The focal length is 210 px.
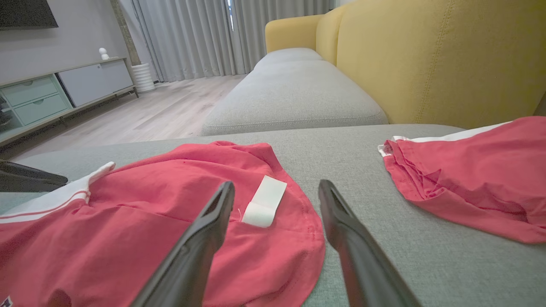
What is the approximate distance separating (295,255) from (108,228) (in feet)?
0.467

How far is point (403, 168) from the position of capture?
0.256 meters

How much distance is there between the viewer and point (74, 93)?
73.62 inches

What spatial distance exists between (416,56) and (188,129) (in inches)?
56.68

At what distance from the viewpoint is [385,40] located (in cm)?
61.9

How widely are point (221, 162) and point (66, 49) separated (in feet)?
10.150

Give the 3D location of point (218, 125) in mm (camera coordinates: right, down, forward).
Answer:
(-156, -129, 593)

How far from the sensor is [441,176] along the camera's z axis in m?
0.202

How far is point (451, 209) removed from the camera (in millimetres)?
188

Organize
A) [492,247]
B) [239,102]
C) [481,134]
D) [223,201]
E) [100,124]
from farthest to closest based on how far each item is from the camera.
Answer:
[100,124] → [239,102] → [481,134] → [492,247] → [223,201]

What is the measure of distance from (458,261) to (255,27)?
3.690 meters

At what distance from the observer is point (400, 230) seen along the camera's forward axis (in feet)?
0.617

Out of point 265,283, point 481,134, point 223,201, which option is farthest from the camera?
point 481,134

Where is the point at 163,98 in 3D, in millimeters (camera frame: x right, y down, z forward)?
(-1331, -874, 2514)

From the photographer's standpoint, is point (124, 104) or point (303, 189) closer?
point (303, 189)

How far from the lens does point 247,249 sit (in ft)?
0.531

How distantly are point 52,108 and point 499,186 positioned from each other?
8.678 feet

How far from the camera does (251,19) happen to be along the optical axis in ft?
9.976

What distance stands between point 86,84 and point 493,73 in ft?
9.378

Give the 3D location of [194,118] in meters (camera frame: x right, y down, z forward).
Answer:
(-0.657, -0.435, 1.740)

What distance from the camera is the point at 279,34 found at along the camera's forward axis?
2384 millimetres

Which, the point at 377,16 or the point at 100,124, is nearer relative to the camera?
the point at 377,16

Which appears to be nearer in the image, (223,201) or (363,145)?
(223,201)
